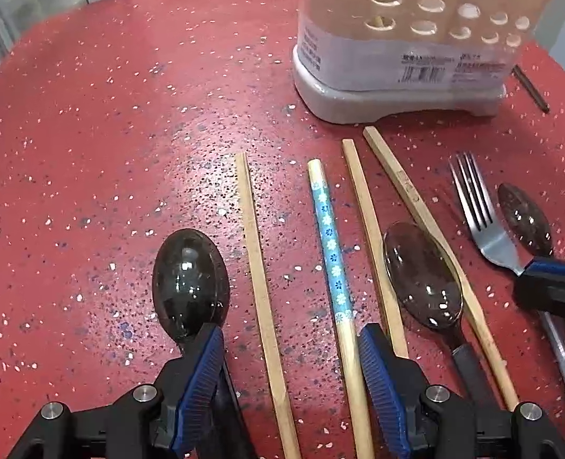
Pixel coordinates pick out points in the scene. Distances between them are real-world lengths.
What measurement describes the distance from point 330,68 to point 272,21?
0.557ft

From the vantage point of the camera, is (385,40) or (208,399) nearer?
(208,399)

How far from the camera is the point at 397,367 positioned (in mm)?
88

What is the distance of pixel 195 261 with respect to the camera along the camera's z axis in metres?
0.136

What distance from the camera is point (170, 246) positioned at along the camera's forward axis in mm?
140

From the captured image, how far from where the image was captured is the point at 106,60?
0.254 metres

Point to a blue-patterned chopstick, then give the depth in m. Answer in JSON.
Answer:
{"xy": [332, 250], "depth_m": 0.150}

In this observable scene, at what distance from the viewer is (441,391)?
0.072 m

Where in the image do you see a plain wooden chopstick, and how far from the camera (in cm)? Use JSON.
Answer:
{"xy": [265, 308], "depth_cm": 13.9}

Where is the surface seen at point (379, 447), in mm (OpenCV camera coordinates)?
(42, 94, 113)

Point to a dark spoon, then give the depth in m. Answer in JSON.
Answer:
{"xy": [191, 282], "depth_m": 0.132}

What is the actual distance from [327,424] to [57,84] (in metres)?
0.355

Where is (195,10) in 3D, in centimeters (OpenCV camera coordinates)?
(-9.8, -24.5, 29.5)

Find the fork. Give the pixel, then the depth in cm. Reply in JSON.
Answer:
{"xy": [493, 241], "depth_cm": 14.9}

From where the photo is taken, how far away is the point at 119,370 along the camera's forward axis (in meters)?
0.128

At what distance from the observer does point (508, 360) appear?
127 mm

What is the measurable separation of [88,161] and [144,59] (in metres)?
0.122

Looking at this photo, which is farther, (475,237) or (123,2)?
(123,2)

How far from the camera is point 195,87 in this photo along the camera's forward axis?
0.724 feet

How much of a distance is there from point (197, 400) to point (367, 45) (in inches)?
6.39

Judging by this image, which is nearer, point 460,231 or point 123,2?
point 460,231

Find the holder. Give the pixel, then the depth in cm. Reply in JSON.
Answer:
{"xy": [403, 22], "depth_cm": 12.3}
